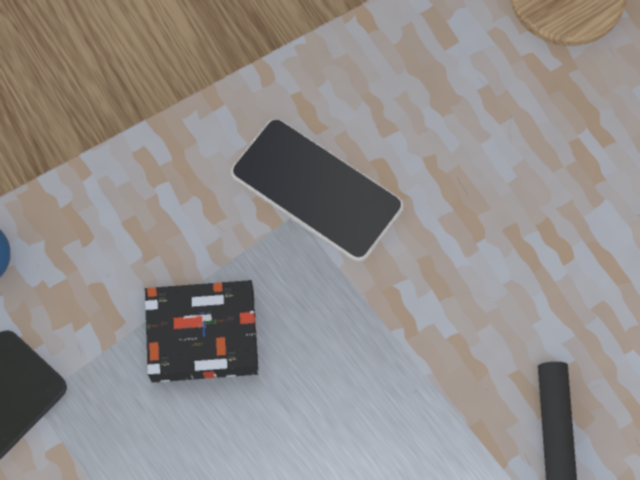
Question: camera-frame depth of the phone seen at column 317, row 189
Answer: around 4.1 ft

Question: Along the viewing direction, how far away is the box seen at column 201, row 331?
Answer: around 3.9 ft

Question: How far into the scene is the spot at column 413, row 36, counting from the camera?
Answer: around 4.3 ft

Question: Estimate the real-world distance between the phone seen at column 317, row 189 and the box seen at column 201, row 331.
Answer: around 0.5 ft

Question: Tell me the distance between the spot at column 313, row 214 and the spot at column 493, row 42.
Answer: around 0.8 ft

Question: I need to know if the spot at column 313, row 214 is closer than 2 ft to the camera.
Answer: no

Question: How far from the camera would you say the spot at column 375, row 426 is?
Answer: around 3.9 ft

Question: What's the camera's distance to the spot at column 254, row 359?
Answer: around 3.9 ft

